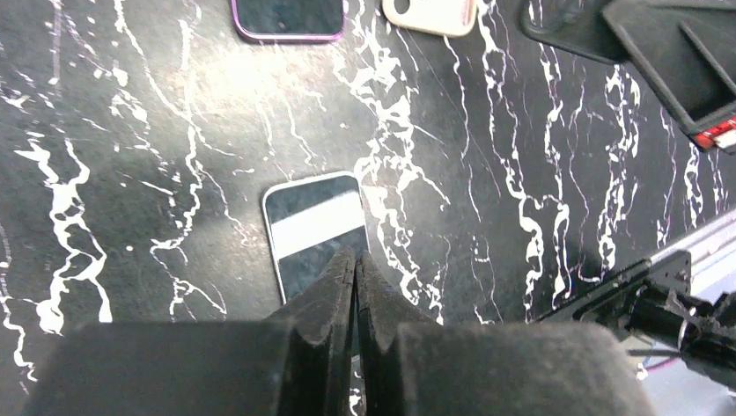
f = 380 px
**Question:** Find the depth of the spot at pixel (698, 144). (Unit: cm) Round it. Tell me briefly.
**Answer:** The depth of the spot at pixel (698, 144) is 21 cm.

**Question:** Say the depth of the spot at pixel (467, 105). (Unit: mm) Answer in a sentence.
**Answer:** In this image, the depth of the spot at pixel (467, 105) is roughly 312 mm.

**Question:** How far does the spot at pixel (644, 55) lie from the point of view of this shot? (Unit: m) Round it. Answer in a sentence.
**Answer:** Measured from the camera, the spot at pixel (644, 55) is 0.21 m away.

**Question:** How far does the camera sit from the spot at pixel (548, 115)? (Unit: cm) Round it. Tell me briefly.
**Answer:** The depth of the spot at pixel (548, 115) is 35 cm.

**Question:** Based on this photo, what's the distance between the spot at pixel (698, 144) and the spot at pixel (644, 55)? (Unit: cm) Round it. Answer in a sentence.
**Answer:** Taking depth into account, the spot at pixel (698, 144) and the spot at pixel (644, 55) are 6 cm apart.

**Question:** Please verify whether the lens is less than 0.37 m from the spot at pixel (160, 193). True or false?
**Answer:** True.

